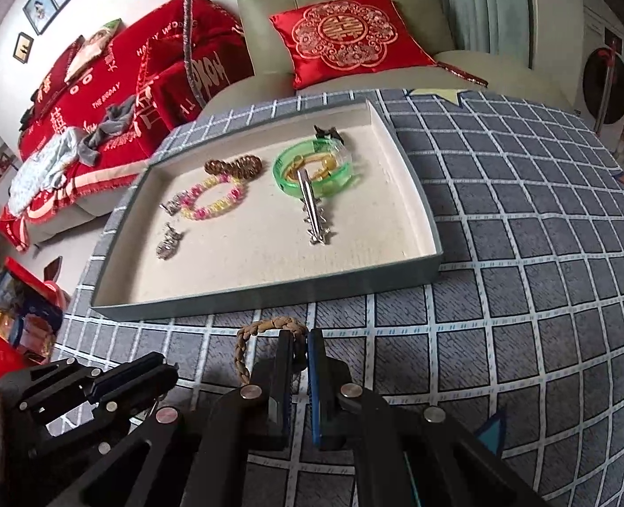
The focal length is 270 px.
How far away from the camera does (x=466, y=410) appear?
0.12 m

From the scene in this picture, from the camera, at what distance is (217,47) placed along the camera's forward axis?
89.0 cm

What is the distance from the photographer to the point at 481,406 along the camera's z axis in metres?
0.12

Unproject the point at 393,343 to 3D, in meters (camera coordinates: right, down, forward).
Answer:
(0.050, 0.054, 0.154)

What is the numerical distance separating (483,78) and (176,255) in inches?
29.83

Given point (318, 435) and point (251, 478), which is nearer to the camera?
point (318, 435)

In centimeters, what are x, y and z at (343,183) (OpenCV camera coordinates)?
(2.8, -6.0, 22.9)

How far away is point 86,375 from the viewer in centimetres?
11.2

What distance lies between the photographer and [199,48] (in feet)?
2.82

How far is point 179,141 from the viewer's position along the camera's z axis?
0.40 meters

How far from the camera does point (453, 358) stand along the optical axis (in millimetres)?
139

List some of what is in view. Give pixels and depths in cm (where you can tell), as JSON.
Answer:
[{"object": "brown beaded band", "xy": [234, 166]}, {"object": "red cushion", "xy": [349, 39], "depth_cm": 59.1}, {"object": "red-draped sofa", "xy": [128, 79], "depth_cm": 104.7}, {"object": "brown braided bracelet", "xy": [261, 328]}, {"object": "grey checked cloth", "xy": [526, 278], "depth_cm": 15.1}, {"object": "tray", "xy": [261, 298], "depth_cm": 17.0}]

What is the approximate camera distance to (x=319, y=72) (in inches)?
24.85

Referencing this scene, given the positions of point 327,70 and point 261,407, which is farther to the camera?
point 327,70

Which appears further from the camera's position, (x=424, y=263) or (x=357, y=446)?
(x=424, y=263)

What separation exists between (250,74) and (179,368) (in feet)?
4.40

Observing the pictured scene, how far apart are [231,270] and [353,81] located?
0.62m

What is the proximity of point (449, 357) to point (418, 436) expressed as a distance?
0.10 meters
